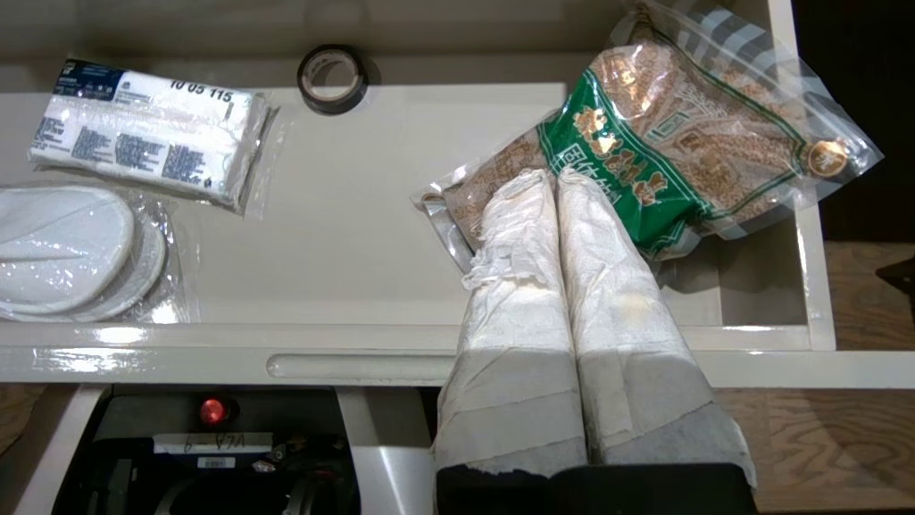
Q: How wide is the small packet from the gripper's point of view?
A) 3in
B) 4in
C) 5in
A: B
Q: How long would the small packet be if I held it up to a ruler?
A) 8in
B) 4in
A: A
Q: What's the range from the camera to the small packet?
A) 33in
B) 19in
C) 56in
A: B
